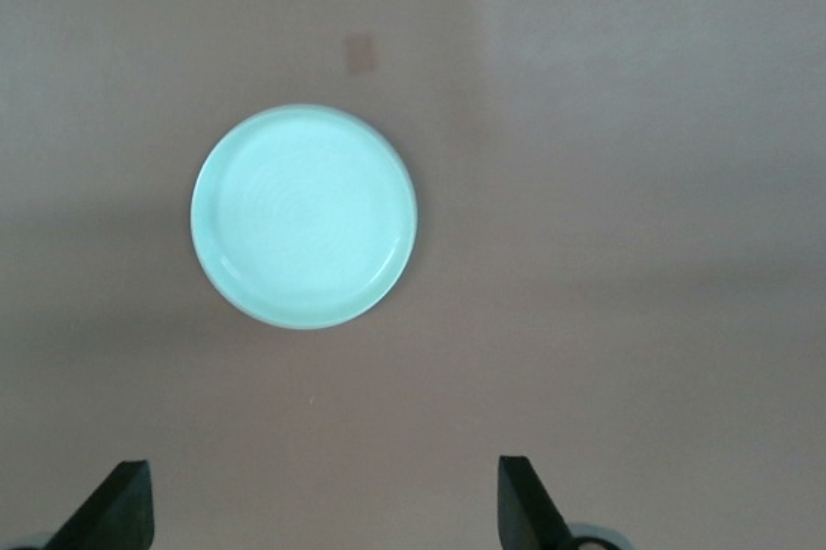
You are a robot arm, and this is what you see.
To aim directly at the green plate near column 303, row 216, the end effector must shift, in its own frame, up.
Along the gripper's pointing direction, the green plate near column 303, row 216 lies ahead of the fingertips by 34.1 cm.
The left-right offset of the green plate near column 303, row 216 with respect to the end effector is 4.2 cm left.
